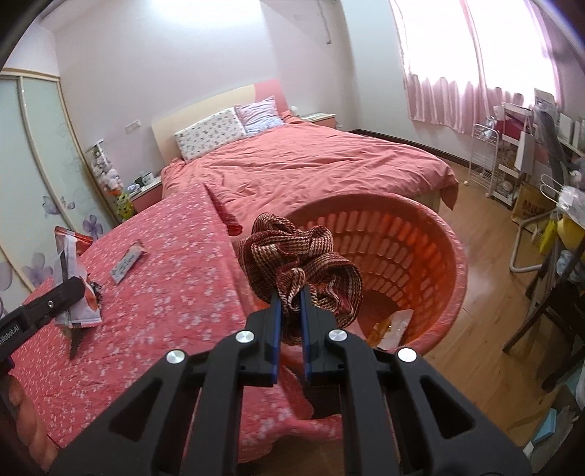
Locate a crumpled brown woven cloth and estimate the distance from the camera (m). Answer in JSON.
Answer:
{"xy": [300, 256], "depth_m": 0.130}

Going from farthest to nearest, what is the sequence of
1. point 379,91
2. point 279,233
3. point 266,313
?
point 379,91 > point 279,233 > point 266,313

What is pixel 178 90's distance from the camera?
1.778 m

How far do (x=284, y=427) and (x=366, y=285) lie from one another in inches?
14.43

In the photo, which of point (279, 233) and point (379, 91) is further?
point (379, 91)

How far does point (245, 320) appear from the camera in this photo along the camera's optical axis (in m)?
0.208

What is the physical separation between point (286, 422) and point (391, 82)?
296.1cm

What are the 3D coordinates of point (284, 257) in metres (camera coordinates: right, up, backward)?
(-0.004, -0.010, -0.124)

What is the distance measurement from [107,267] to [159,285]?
0.709ft

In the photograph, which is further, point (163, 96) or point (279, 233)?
point (163, 96)

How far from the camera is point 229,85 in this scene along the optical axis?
1997 millimetres

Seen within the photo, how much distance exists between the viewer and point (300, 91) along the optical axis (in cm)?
236.2

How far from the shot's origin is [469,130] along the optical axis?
141.1cm

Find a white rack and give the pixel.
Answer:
[486, 161]

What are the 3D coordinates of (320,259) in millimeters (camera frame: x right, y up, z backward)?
(17, -12, -133)

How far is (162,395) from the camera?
45mm

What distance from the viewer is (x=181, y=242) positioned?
13.48 inches

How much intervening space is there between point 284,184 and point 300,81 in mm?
2131

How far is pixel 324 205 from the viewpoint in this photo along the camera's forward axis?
36.1 cm
